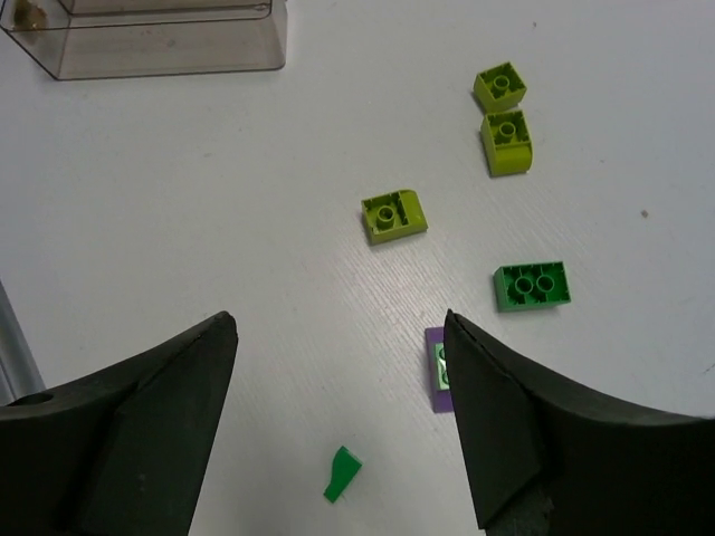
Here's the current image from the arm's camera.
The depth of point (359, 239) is 362 mm.
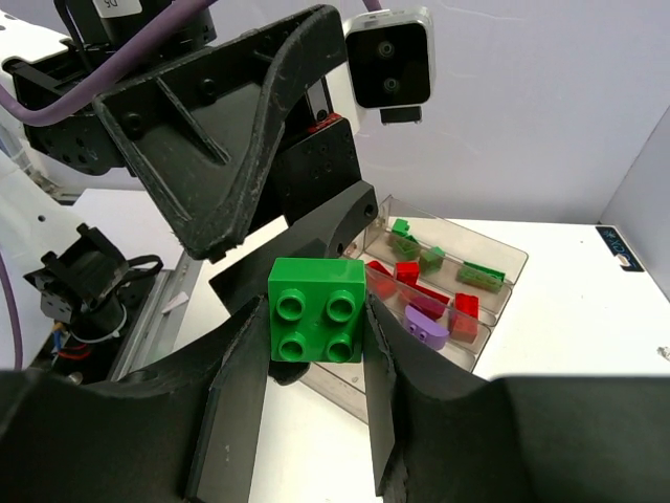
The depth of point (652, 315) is 581 mm.
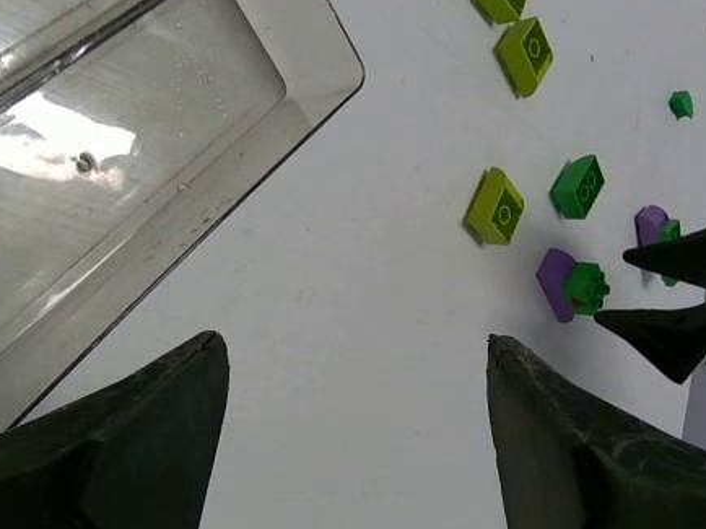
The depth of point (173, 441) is 111 mm.
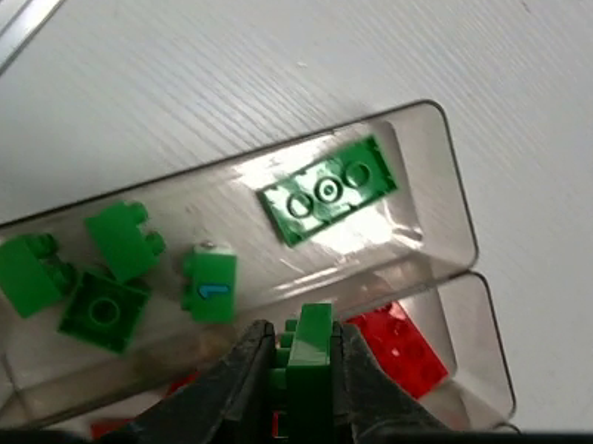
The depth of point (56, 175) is 281 mm.
